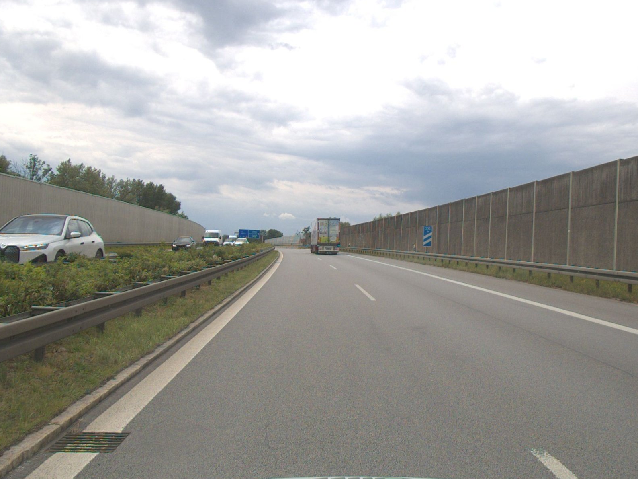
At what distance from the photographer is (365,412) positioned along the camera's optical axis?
586 centimetres

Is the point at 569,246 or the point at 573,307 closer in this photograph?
the point at 573,307

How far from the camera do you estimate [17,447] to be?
179 inches

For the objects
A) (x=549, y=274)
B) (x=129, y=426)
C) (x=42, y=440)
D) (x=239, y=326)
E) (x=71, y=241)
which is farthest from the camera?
(x=549, y=274)

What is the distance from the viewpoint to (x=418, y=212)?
195 feet

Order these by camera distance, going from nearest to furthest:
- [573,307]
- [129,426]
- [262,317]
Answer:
[129,426] → [262,317] → [573,307]

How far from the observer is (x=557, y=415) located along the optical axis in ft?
18.6

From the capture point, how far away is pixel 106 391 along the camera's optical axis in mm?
6260

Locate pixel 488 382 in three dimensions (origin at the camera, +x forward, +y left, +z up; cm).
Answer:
(700, -183, -148)

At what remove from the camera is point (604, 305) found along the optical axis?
1569 centimetres

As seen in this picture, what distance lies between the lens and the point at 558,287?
22175 millimetres

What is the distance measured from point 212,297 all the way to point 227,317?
8.93ft

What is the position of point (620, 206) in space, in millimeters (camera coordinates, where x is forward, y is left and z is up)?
(22169, -10390, 1084)

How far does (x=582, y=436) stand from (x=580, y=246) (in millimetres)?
21707

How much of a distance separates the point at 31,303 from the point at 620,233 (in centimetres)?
2014

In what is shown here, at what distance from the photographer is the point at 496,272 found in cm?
2927

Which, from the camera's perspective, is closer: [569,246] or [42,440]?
[42,440]

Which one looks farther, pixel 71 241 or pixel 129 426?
pixel 71 241

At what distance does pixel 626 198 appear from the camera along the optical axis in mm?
21708

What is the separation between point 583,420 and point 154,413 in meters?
3.75

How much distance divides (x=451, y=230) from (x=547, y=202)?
1798 cm

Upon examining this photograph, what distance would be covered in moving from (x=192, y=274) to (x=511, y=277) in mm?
16572

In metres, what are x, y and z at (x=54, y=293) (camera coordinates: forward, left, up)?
(7.89, 3.19, -0.62)
